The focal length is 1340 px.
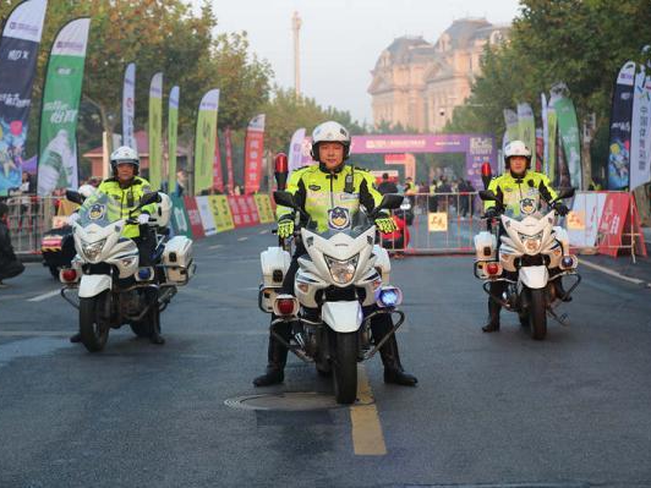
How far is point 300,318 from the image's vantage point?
8.44 meters

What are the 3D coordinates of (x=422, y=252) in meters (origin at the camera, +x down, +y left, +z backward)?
(0.17, -1.99, -27.34)

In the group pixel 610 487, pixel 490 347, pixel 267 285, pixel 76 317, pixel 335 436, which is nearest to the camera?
pixel 610 487

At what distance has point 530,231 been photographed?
11.8 metres

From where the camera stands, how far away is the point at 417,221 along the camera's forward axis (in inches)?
1117

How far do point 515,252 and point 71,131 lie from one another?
1603cm

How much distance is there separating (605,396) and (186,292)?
32.8 feet

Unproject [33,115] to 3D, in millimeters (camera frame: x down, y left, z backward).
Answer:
(-7515, 17069, -78375)

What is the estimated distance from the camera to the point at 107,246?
36.8 ft

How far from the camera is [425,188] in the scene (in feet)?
242

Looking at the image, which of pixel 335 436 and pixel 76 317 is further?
pixel 76 317

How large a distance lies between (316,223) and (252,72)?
220ft

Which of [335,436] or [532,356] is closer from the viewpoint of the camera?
[335,436]

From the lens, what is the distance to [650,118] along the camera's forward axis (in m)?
30.5

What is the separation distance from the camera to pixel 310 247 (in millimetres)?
8258

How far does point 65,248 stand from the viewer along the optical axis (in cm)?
2036

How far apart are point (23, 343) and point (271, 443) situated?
217 inches

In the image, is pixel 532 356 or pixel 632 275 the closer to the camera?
pixel 532 356

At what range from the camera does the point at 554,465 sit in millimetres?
6277

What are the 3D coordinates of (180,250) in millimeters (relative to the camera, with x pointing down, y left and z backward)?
(55, 1313, -12130)

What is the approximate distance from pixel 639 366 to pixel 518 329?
109 inches

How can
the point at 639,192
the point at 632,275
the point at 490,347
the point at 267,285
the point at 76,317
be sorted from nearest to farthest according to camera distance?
the point at 267,285, the point at 490,347, the point at 76,317, the point at 632,275, the point at 639,192

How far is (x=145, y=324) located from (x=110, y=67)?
41.7 meters
